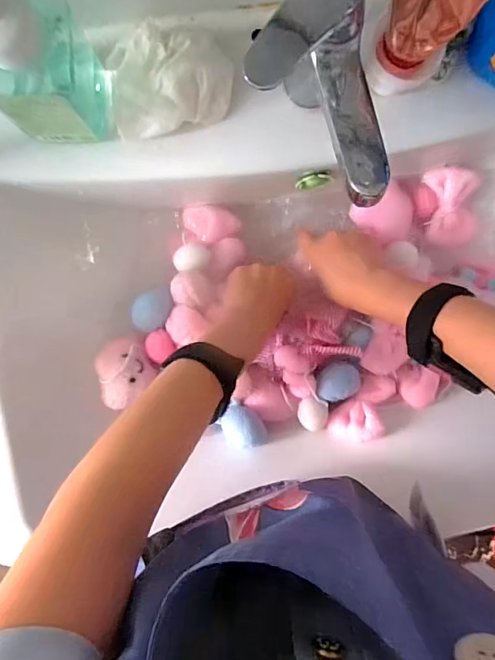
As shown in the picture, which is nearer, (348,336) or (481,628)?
(481,628)

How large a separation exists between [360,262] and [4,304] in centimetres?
34.8

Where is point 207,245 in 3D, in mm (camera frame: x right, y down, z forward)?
(-44, -93, 464)

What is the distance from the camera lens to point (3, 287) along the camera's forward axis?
0.400 metres

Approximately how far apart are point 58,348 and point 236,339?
0.187m

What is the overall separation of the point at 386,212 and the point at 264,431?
0.903ft

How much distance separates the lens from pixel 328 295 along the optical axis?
0.451m

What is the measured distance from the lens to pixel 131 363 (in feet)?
1.448

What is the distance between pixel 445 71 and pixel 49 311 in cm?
44.0

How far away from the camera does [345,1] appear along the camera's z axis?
0.249 metres

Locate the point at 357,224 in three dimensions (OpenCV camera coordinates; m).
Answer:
(0.124, -0.119, 0.474)

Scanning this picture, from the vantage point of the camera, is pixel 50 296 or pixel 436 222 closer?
pixel 50 296

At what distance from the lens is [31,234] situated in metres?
0.417

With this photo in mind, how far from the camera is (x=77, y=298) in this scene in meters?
0.452

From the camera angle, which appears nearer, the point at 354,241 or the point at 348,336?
the point at 354,241

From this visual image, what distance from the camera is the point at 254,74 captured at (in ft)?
0.801

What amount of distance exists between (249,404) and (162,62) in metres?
0.336

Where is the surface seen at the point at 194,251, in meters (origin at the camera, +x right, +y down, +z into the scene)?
(-0.059, -0.086, 0.460)

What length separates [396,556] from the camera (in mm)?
231

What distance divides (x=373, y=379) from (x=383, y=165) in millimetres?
269

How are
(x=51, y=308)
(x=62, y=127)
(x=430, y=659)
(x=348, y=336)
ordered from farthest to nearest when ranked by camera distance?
(x=348, y=336), (x=51, y=308), (x=62, y=127), (x=430, y=659)

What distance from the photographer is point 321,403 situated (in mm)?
460

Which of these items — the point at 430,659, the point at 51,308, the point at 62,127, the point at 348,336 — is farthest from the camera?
the point at 348,336
